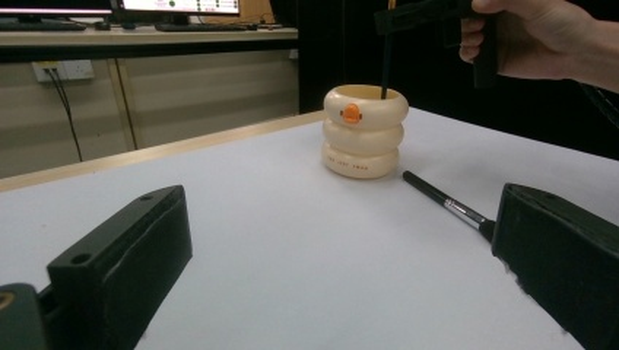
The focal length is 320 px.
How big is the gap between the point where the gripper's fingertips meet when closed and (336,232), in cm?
19.1

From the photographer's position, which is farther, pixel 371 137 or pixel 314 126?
pixel 314 126

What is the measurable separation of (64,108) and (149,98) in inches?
12.48

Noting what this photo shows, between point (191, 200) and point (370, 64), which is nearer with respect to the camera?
point (191, 200)

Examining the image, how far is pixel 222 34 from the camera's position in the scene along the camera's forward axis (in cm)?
134.4

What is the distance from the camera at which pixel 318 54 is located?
4.775 feet

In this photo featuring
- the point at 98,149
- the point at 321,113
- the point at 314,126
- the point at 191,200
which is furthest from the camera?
the point at 98,149

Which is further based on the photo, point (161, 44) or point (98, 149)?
point (98, 149)

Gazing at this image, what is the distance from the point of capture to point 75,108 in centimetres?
121.5

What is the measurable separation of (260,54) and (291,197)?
4.987 feet

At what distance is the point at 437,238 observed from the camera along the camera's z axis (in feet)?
0.973

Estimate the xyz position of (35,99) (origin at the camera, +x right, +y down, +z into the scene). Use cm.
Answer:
(-97.9, -27.1, 112.2)

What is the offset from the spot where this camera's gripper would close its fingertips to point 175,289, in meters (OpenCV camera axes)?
(-0.108, 0.076, 0.117)

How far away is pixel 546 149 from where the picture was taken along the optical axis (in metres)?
0.503

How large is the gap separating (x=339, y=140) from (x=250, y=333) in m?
0.236

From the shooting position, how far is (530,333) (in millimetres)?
210

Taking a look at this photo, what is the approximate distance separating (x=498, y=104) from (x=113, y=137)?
1.482 metres

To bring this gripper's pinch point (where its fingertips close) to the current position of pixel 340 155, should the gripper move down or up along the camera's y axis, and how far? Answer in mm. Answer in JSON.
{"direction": "up", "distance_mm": 32}

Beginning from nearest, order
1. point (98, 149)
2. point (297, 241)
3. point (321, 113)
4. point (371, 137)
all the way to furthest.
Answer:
point (297, 241)
point (371, 137)
point (321, 113)
point (98, 149)

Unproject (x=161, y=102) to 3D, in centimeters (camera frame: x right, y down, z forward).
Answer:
(-68.1, -33.4, 144.5)

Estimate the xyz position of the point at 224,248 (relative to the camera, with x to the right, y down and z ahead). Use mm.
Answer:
(-74, 63, 273)

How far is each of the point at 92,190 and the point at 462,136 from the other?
0.547 meters

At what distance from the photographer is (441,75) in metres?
1.129

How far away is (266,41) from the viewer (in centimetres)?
127.0

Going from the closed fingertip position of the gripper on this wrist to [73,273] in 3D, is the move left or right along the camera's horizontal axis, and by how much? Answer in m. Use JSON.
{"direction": "left", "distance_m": 0.051}

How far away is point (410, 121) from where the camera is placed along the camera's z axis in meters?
0.609

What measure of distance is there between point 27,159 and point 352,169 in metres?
1.355
